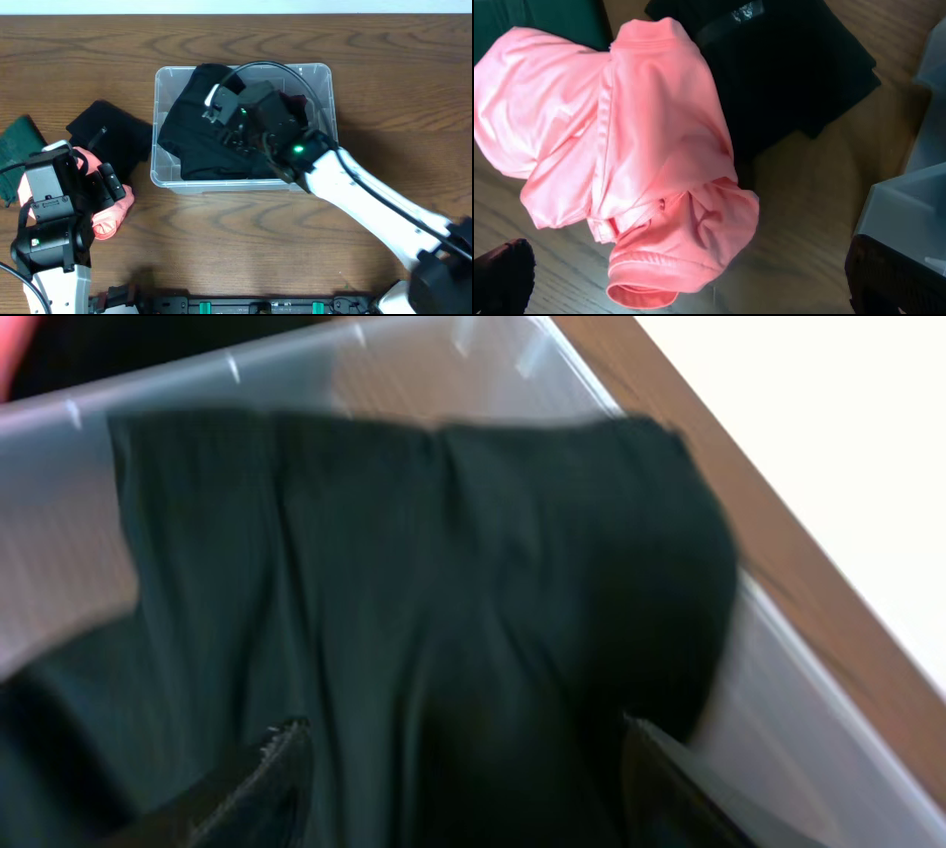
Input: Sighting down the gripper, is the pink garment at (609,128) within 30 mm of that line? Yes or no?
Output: no
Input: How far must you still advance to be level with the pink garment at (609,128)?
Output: 133 mm in the pointing direction.
